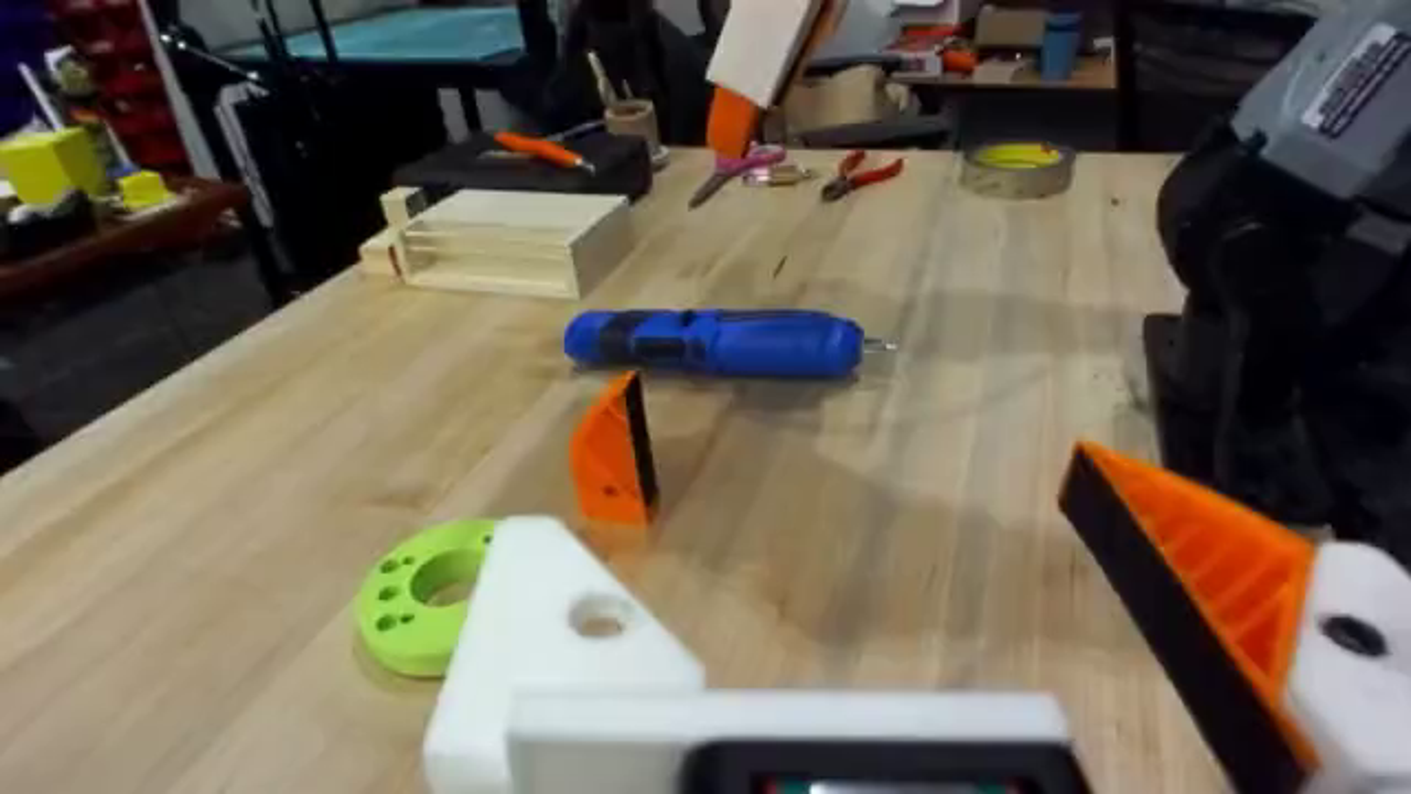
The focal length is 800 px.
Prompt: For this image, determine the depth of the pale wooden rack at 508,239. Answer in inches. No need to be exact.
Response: It's 27 in away.

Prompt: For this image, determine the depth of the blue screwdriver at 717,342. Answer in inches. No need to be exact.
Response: It's 21 in away.

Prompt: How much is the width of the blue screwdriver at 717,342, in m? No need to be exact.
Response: 0.04 m or so.

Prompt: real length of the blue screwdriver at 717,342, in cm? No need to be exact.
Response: 21 cm, roughly.

